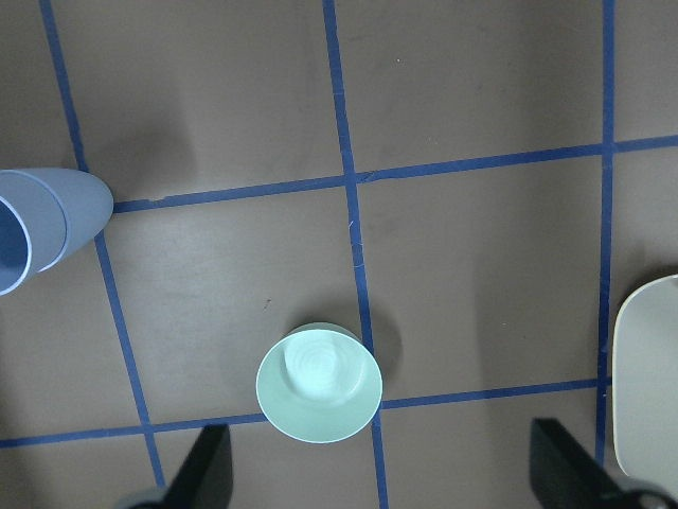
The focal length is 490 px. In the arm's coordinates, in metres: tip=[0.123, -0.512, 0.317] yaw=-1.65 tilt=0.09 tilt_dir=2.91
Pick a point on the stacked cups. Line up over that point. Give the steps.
Stacked cups: pixel (48, 227)
Where the gripper would land: (358, 249)
Offset right in the image ≈ -0.220 m
Offset up in the image ≈ 0.045 m
Image right, in the arm's axes = (cos(yaw), sin(yaw)) = (cos(-1.65), sin(-1.65)) = (-0.079, -0.997)
Image up, in the arm's axes = (-sin(yaw), cos(yaw)) = (0.997, -0.079)
Move = offset right × image right + offset up × image up = -0.220 × (-0.079, -0.997) + 0.045 × (0.997, -0.079) = (0.062, 0.216) m
Goal = tip + move = (0.123, -0.512) + (0.062, 0.216) = (0.185, -0.296) m
Distance to move = √(0.062² + 0.216²) = 0.225 m
Lined up to begin with (within 0.02 m)? 0.225 ≥ 0.02, so no
